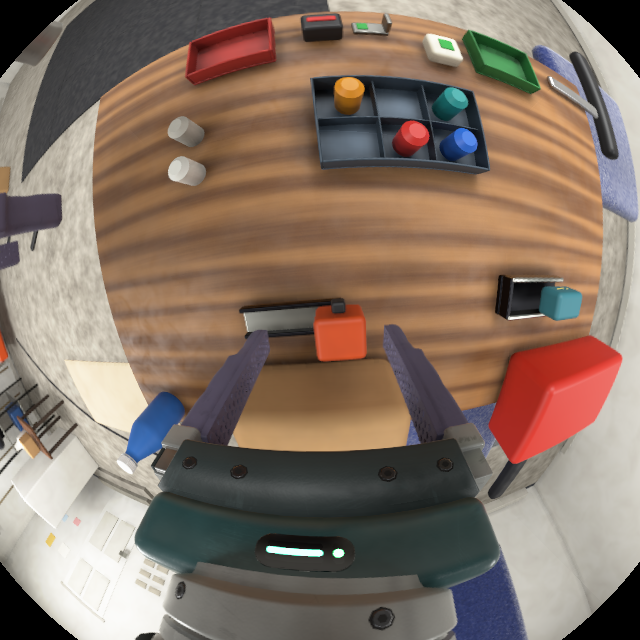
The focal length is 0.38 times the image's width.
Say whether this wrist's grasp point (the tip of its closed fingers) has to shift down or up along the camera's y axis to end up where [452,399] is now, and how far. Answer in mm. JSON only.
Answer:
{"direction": "down", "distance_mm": 19}

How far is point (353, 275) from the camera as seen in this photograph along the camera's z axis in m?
0.29

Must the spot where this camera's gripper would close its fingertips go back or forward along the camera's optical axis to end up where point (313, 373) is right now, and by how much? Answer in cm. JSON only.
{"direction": "forward", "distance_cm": 13.1}

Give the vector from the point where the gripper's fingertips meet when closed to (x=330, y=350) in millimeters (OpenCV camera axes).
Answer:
(6, 17, 65)

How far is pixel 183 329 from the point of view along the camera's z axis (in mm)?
332

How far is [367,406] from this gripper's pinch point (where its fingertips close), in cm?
10.6

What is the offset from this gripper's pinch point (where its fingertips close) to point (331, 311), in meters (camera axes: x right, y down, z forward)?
(0.008, -0.021, 0.075)

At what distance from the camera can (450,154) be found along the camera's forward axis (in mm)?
213

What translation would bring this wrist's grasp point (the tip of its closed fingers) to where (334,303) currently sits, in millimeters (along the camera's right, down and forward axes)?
(10, -28, 62)

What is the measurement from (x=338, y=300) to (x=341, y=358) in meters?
0.06

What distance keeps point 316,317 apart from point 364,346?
5.4 cm

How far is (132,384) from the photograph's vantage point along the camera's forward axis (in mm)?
1334

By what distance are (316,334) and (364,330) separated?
0.05 m

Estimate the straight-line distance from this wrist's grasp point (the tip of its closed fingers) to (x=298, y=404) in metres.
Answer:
0.11

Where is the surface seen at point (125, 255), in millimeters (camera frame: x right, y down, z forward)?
(-314, -104, 292)

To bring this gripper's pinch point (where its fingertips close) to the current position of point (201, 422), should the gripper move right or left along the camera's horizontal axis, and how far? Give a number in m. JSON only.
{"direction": "left", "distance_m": 0.050}

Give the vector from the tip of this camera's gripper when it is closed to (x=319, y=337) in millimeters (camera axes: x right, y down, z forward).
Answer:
(-4, 4, 61)

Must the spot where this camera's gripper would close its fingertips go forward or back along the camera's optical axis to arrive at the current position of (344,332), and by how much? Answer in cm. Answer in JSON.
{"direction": "forward", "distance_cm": 5.8}

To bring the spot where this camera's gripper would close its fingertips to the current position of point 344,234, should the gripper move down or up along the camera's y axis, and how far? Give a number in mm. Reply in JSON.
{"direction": "up", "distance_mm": 116}

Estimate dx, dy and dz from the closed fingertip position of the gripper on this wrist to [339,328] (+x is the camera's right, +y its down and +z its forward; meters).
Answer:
(0.014, -0.005, 0.056)
